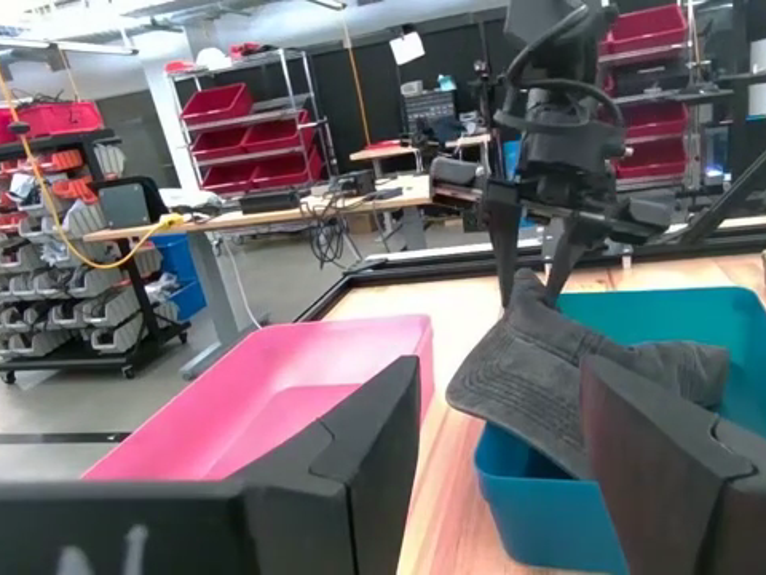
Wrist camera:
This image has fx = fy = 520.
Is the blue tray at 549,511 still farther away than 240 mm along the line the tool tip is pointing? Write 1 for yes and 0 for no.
0
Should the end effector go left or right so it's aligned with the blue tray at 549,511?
Right.
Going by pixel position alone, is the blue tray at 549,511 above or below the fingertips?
Below.
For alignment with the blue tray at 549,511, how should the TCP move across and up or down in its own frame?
Right: 39 mm, down: 148 mm.
